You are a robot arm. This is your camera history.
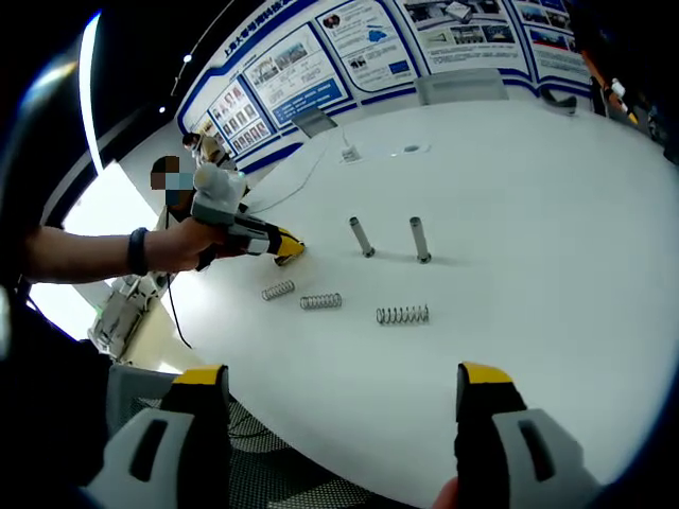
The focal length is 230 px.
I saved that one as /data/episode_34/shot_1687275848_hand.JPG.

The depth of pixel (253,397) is 21 cm.
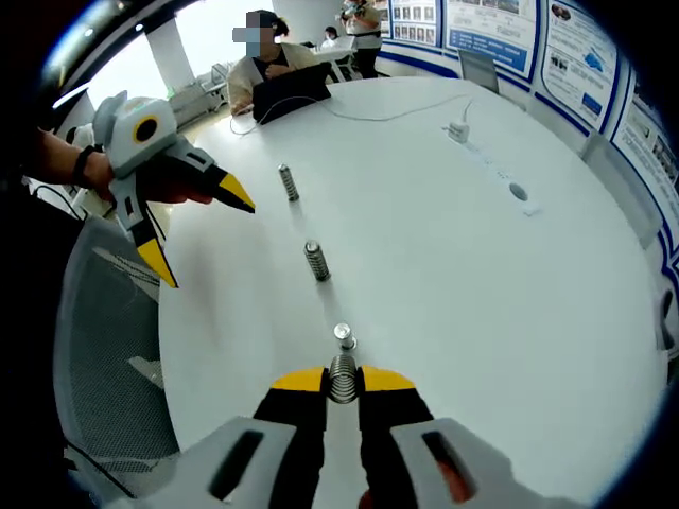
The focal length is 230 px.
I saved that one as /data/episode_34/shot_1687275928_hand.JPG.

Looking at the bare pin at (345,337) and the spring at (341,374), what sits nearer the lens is the spring.
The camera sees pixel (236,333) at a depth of 21 cm.
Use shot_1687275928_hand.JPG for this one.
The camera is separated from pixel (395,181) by 30 cm.
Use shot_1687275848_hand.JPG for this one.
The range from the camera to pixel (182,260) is 24 cm.
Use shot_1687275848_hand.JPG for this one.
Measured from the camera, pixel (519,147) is 31 cm away.
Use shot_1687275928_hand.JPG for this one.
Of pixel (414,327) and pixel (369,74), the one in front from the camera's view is pixel (414,327).
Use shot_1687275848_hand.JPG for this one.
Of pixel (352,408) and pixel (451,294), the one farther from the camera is pixel (451,294).
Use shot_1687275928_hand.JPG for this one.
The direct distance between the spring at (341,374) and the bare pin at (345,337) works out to 4 cm.
